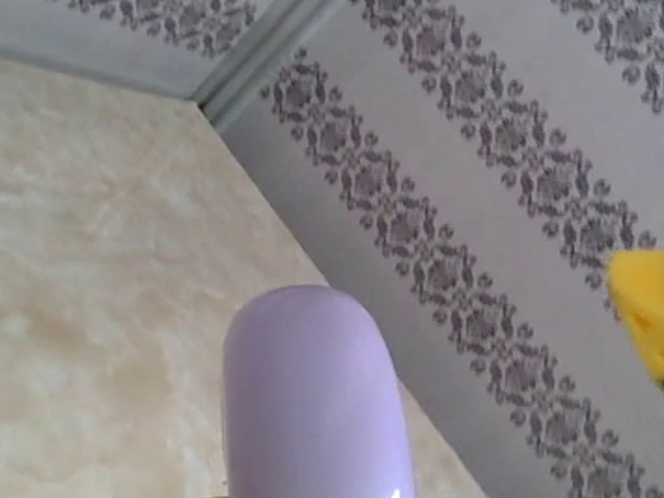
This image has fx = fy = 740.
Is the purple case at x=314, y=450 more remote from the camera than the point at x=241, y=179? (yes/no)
no
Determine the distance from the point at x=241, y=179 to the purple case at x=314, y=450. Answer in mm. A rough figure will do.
627 mm
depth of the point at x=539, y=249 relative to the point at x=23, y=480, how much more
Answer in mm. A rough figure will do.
368 mm
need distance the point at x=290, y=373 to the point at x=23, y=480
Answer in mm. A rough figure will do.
269 mm
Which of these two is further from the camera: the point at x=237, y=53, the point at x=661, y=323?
the point at x=237, y=53
